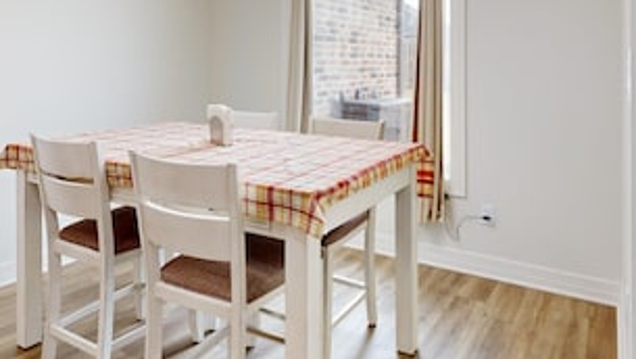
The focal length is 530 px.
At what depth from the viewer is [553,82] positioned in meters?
2.62

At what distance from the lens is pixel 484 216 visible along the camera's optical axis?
2.91 m

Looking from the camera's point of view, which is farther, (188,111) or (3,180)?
(188,111)

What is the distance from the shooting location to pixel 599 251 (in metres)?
2.61

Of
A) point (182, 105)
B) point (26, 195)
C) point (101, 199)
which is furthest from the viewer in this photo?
point (182, 105)

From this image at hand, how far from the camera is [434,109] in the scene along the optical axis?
9.63 ft

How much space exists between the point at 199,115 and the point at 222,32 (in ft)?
2.07

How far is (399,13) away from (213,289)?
227 cm

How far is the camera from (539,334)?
7.54 feet

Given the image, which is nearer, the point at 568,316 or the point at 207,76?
the point at 568,316

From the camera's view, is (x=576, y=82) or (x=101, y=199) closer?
(x=101, y=199)

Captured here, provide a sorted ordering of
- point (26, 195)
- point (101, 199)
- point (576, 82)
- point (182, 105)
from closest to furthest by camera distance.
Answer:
point (101, 199), point (26, 195), point (576, 82), point (182, 105)

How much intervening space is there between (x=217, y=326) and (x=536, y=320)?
140 centimetres

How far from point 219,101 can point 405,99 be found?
143cm

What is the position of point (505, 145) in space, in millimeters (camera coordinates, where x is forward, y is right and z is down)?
(2807, 986, -193)

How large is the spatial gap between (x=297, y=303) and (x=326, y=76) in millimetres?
2310

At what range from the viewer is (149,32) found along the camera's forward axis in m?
3.43

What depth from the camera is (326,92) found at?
3521 mm

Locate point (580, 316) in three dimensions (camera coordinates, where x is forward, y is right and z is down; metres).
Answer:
(2.47, 1.18, 0.60)

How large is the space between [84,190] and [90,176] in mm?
60

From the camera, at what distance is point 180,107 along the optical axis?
12.2 feet

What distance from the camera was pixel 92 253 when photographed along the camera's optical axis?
189cm

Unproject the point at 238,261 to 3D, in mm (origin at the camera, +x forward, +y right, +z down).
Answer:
(1446, -211, 212)
